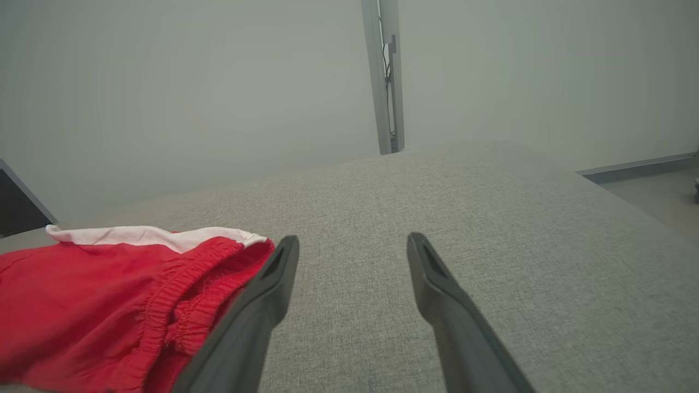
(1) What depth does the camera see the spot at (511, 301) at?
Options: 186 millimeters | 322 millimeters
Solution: 186 millimeters
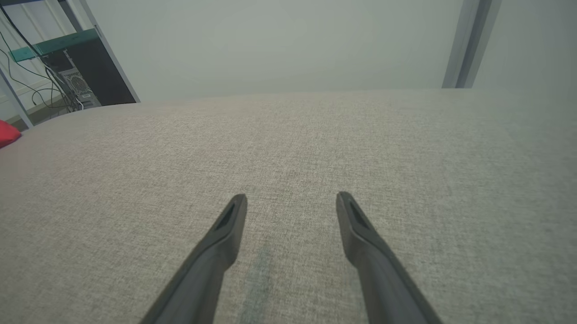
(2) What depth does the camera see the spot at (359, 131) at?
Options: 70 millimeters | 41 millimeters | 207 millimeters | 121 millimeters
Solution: 207 millimeters
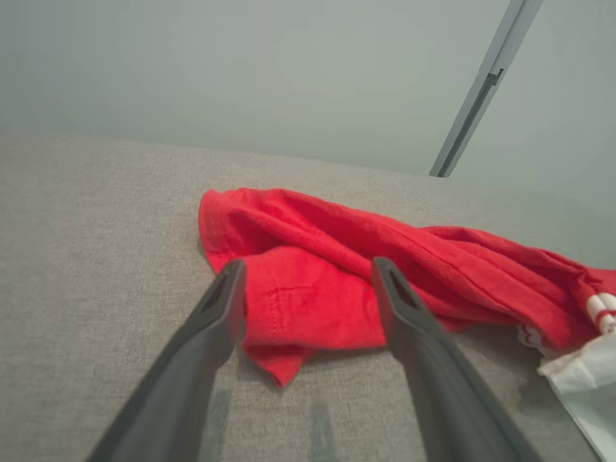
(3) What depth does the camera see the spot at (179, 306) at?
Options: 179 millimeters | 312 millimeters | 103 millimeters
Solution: 179 millimeters
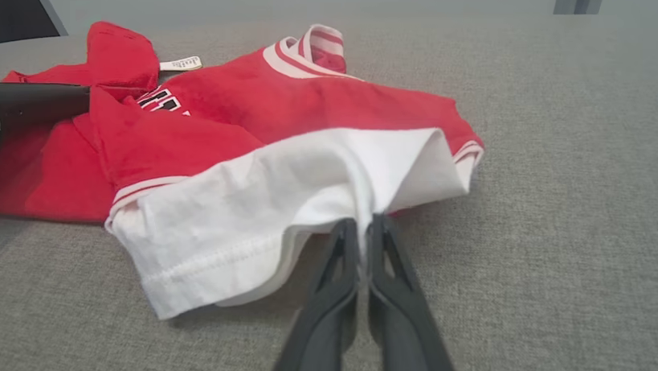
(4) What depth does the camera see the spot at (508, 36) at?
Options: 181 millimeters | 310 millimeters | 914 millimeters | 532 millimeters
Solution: 310 millimeters
